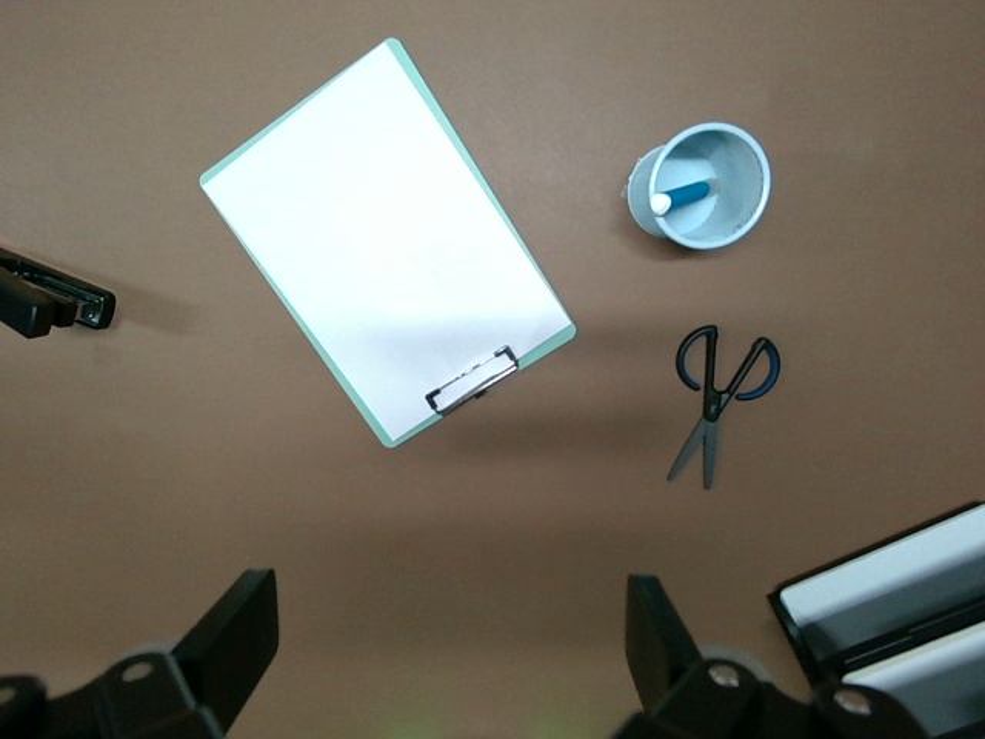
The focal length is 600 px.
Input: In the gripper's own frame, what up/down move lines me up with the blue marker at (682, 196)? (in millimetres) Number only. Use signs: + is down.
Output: -168
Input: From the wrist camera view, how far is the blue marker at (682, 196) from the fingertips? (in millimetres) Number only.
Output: 431
